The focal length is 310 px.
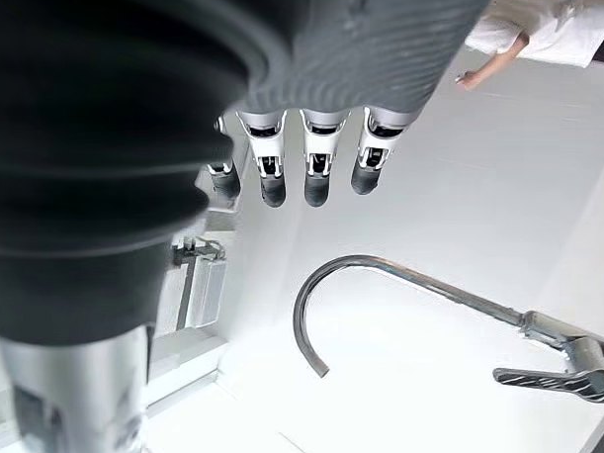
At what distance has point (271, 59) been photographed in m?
0.090

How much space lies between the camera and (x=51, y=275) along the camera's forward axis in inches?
2.66

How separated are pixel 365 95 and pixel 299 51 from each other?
2.8 centimetres

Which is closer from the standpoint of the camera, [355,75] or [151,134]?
[151,134]

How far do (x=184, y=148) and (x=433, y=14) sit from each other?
6.9cm

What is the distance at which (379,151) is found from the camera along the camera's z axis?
0.542 feet

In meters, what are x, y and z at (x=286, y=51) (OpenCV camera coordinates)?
(-0.004, -0.048, 0.090)

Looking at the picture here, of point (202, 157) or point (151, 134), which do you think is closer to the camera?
point (151, 134)

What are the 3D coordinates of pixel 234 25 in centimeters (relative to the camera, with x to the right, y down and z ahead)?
(-1.5, -4.6, 7.4)

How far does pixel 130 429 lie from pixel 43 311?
0.047 m

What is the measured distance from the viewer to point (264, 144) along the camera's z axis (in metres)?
0.163

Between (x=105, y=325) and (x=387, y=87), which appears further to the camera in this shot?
(x=387, y=87)

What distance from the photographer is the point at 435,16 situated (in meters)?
0.081

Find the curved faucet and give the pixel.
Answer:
(389, 267)

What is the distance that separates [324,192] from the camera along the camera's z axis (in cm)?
18.5

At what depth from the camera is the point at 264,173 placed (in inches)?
7.15

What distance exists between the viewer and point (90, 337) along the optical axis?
0.214 ft

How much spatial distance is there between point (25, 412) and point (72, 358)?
0.016 metres
